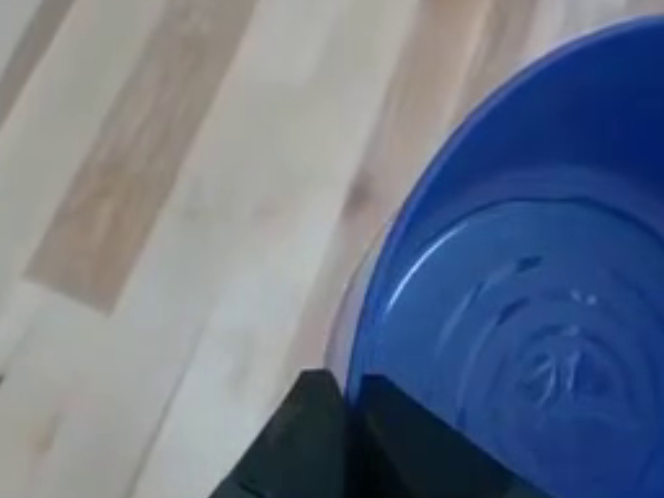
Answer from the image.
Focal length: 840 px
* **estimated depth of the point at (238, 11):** 18.6 inches.
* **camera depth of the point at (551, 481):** 5.7 inches.
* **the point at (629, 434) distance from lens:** 5.9 inches.
